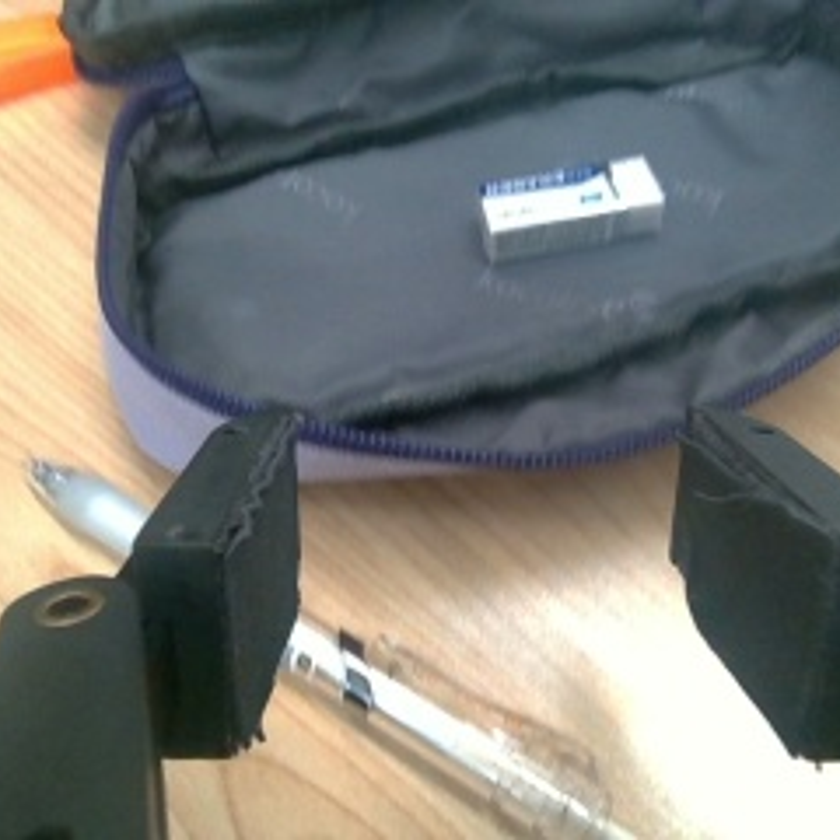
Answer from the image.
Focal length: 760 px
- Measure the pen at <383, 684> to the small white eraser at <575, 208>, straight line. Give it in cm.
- Approximately 11.7 centimeters.
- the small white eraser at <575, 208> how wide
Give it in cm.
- Just about 2.0 centimeters.
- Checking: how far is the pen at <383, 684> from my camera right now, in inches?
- 5.7 inches from the camera.
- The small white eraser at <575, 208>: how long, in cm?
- It measures roughly 4.4 centimeters.
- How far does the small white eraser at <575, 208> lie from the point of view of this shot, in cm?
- I'd say 18.2 centimeters.
